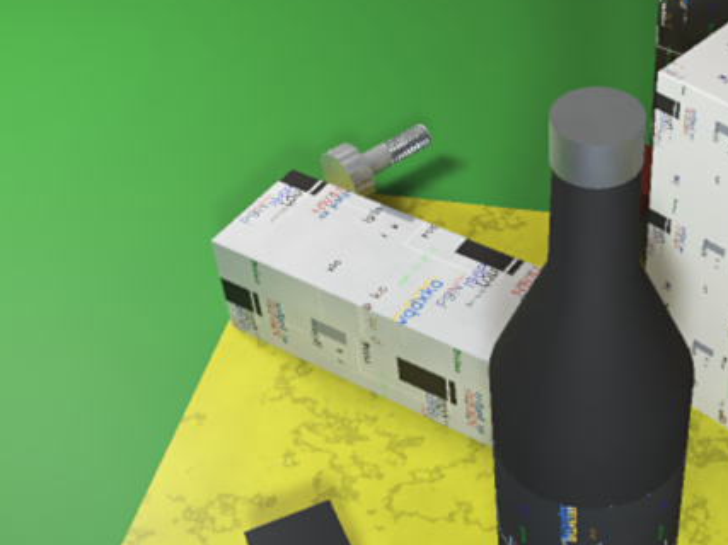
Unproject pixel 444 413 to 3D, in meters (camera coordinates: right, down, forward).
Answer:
(0.042, 0.075, 0.709)

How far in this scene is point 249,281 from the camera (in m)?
0.745

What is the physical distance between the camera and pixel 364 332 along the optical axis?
2.321 feet

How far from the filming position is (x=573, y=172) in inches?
16.15

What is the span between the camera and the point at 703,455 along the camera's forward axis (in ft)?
2.242

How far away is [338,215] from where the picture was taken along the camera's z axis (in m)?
0.747

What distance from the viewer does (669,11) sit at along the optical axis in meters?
0.748

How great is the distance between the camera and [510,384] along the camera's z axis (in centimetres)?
47.4

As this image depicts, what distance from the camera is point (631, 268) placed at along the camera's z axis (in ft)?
1.442

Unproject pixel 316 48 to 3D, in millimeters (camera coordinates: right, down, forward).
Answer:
(-34, -164, 992)

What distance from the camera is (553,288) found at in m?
0.450
